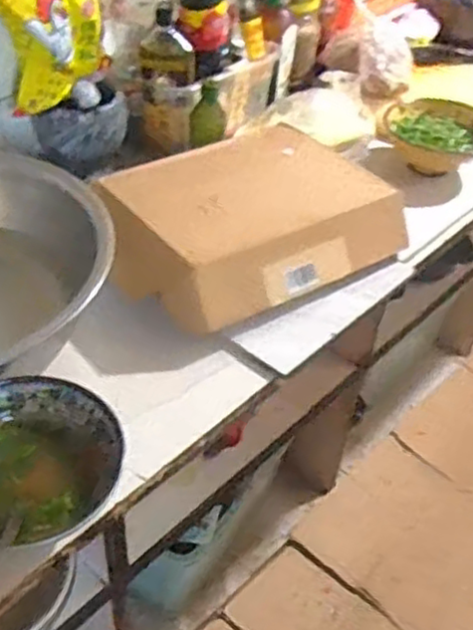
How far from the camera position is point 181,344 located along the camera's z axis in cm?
83.5

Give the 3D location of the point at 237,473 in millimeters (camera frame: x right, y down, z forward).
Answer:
(0, 272, 1175)

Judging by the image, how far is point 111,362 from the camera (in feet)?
2.688

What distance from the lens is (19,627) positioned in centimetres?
81.4

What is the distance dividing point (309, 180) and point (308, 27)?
0.450 meters

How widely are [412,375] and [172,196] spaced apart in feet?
3.950

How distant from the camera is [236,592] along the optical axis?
144.2 cm

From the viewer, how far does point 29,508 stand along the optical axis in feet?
2.036

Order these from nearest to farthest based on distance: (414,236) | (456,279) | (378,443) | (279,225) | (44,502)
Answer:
(44,502), (279,225), (414,236), (456,279), (378,443)

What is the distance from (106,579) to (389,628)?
0.723 meters

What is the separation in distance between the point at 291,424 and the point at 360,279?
375mm

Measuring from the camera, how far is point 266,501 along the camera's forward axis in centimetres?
153.3

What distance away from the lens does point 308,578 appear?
1.487 m

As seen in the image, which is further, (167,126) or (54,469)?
(167,126)

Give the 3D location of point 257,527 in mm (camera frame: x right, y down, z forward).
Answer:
(44, 471, 1515)

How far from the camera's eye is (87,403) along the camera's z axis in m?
0.718

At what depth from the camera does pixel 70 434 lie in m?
0.696

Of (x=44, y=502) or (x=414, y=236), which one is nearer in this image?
(x=44, y=502)

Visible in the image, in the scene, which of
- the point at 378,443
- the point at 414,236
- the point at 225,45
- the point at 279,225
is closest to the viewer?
the point at 279,225

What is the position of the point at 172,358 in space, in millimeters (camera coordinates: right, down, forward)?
(-78, 54, 831)

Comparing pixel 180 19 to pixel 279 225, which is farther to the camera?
pixel 180 19

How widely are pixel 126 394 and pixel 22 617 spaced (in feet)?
1.006

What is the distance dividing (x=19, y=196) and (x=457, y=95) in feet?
3.171
